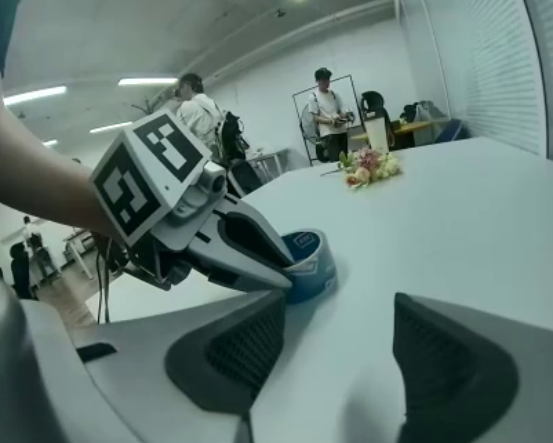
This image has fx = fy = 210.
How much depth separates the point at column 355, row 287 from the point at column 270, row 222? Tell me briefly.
0.285 m farther.

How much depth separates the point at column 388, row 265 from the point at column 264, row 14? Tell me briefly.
2.241 m farther.

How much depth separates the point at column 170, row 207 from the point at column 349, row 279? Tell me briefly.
0.082 m farther.

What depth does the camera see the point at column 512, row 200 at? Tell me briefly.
About 0.185 m from the camera.

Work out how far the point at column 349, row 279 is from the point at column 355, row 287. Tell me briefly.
roughly 0.017 m

